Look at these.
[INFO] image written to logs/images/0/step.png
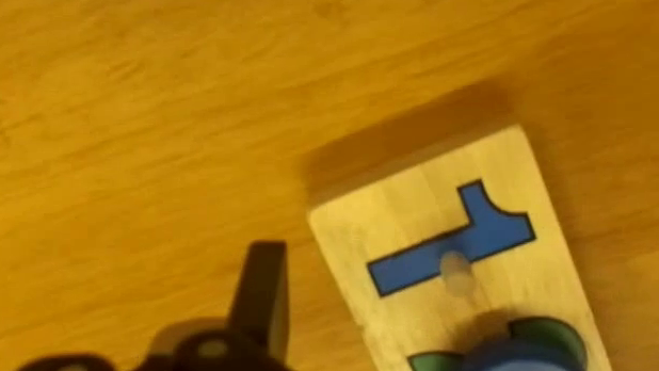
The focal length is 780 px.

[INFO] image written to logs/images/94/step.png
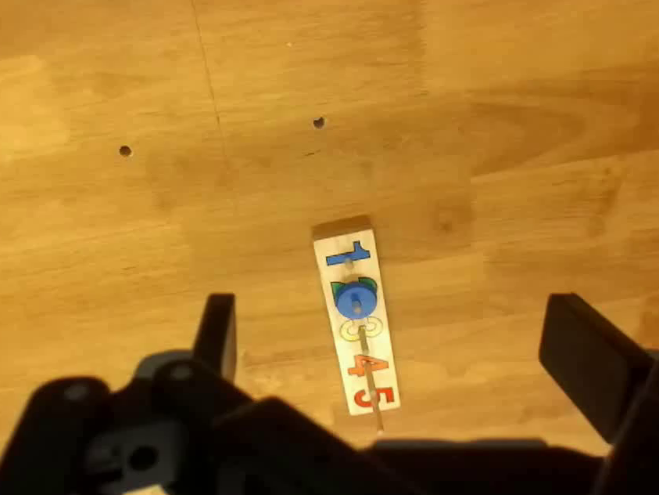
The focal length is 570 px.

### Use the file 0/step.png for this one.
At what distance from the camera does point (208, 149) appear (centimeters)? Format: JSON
{"answer_cm": 18.9}

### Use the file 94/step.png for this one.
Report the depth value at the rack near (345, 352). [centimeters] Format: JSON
{"answer_cm": 57.3}

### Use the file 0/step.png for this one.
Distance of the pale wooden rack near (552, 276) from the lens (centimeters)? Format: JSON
{"answer_cm": 18.8}

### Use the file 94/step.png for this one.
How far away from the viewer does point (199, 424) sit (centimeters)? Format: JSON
{"answer_cm": 9.8}

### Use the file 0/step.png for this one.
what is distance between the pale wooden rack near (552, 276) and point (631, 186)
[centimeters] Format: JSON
{"answer_cm": 3.0}

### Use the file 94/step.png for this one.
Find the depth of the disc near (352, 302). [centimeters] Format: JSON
{"answer_cm": 53.3}

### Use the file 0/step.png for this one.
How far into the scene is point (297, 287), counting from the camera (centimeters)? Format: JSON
{"answer_cm": 20.2}

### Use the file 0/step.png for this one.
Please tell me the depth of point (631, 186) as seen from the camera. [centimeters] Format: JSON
{"answer_cm": 19.0}

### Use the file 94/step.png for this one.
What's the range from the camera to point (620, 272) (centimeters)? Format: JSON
{"answer_cm": 56.0}

